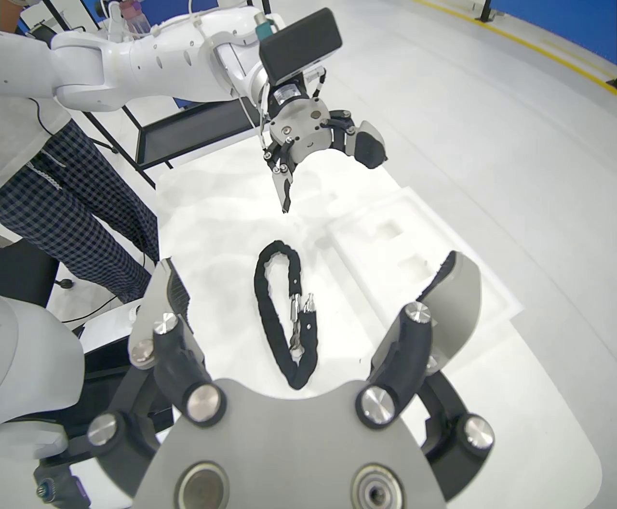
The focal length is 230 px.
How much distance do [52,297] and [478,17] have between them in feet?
14.365

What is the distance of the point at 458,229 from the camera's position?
1.109m

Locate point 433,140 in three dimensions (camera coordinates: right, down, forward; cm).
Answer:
(83.1, -64.9, 141.2)

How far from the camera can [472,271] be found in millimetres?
84

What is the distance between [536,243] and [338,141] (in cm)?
130.1

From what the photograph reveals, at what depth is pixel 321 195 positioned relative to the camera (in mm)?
573

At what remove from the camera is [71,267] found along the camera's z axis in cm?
73.5

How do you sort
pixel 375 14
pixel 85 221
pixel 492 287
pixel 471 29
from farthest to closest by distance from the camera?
pixel 375 14 > pixel 471 29 > pixel 85 221 > pixel 492 287

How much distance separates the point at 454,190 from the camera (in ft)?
4.000

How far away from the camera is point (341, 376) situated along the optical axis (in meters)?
0.382

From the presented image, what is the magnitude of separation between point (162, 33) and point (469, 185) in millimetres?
1444

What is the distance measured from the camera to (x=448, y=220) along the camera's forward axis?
1.142m

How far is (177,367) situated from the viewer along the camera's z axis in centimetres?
6.6

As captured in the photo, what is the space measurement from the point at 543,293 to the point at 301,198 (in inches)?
44.80

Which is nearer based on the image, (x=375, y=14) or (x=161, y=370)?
(x=161, y=370)

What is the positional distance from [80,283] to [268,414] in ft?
5.813

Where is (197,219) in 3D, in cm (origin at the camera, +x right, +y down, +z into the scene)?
(-27.0, -6.2, 59.1)

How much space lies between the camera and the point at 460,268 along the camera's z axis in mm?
85

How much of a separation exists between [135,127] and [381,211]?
2.444 m

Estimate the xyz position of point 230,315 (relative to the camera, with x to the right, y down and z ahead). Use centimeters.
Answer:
(-14.4, 14.4, 46.0)

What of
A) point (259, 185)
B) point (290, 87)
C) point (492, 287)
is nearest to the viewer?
point (290, 87)

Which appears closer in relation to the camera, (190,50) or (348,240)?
(190,50)

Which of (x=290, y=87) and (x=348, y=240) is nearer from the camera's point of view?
(x=290, y=87)
